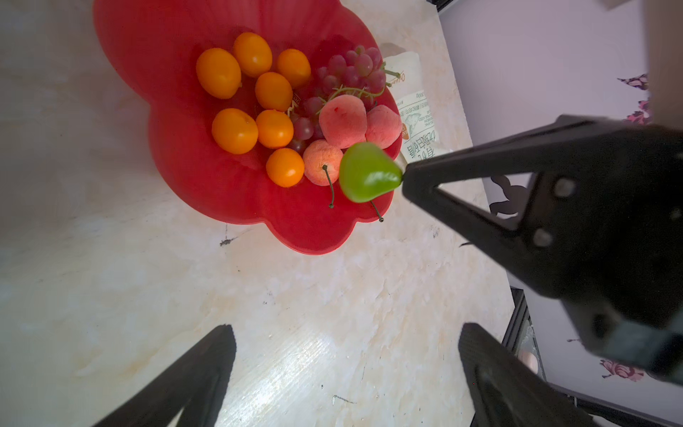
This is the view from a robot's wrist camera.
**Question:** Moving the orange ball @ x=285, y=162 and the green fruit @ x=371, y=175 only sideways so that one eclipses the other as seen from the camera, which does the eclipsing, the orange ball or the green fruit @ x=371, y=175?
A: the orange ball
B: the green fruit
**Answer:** B: the green fruit

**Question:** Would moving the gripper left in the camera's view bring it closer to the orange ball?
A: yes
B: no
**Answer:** A: yes

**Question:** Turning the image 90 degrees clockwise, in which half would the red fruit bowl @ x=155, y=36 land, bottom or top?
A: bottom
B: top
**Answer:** B: top

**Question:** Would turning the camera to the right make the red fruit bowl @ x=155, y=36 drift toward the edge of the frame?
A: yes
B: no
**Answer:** A: yes

